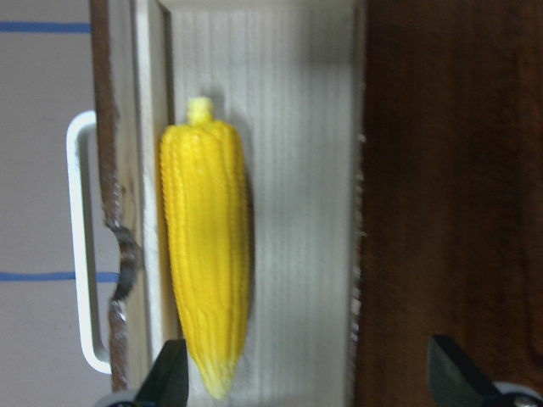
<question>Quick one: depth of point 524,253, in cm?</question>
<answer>Approx. 19.7 centimetres</answer>
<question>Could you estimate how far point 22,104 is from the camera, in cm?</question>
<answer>Approx. 37.4 centimetres</answer>
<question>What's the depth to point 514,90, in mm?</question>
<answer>Approx. 187 millimetres</answer>
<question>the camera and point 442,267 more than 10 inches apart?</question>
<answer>No</answer>
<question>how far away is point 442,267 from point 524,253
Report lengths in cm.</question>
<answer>Approx. 4.3 centimetres</answer>
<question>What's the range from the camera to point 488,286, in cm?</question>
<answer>Approx. 19.7 centimetres</answer>
